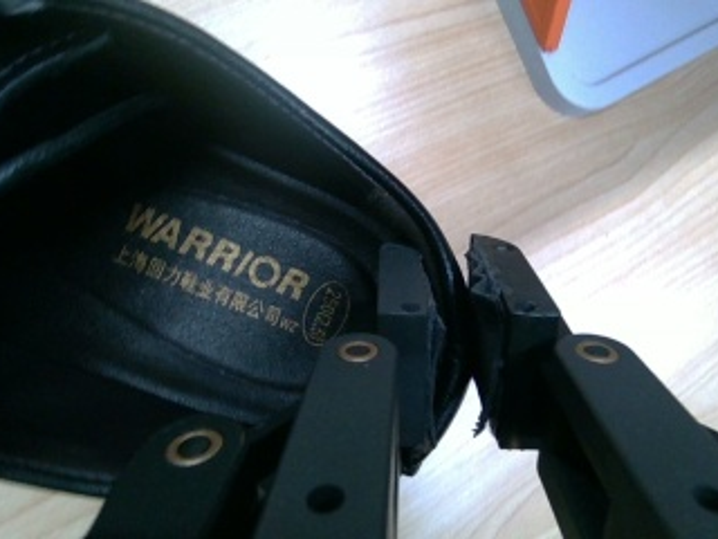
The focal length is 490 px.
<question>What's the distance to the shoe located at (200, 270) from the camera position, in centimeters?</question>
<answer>Approximately 17.6 cm.</answer>
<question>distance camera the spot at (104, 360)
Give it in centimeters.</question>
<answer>Somewhere near 17.1 cm.</answer>
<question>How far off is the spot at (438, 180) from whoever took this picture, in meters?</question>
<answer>Around 0.193 m.</answer>
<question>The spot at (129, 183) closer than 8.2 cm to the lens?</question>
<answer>no</answer>
